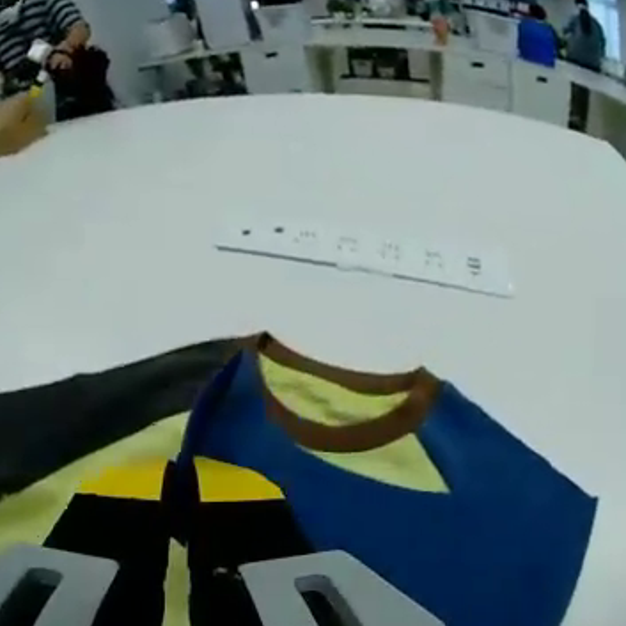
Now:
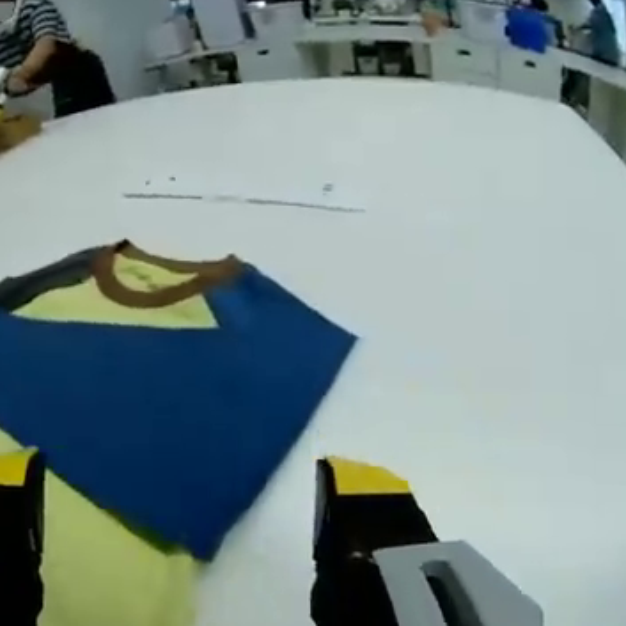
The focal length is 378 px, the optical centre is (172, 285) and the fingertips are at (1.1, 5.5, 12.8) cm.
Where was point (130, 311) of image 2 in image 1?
[321, 458]
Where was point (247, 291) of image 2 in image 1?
[454, 425]
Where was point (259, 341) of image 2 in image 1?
[496, 509]
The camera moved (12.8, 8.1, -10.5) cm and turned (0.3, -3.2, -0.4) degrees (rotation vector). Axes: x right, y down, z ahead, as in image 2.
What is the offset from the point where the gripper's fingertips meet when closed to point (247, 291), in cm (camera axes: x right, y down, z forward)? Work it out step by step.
In image 1: (454, 425)
Lens distortion: too large to triangulate
Depth by eye ≈ 26.3 cm
Right of the camera = (x - centre x) · depth / focal length = (247 - 172) · 26.3 / 378 = 5.2 cm
Down from the camera = (y - centre y) · depth / focal length = (291 - 285) · 26.3 / 378 = 0.4 cm
From the fingertips = (right, down, depth) - fingertips = (5.2, 0.4, 26.3) - (1.1, 5.5, 12.8) = (4.1, -5.1, 13.5) cm
Between the fingers? no
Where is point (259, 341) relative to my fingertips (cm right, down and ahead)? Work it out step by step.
In image 1: (496, 509)
Lens distortion: too large to triangulate
Depth by eye ≈ 22.6 cm
Right of the camera ≈ 5.4 cm
Down from the camera ≈ 3.5 cm
From the fingertips = (right, down, depth) - fingertips = (5.4, 3.5, 22.6) - (1.1, 5.5, 12.8) = (4.3, -2.0, 9.8) cm
Between the fingers? no
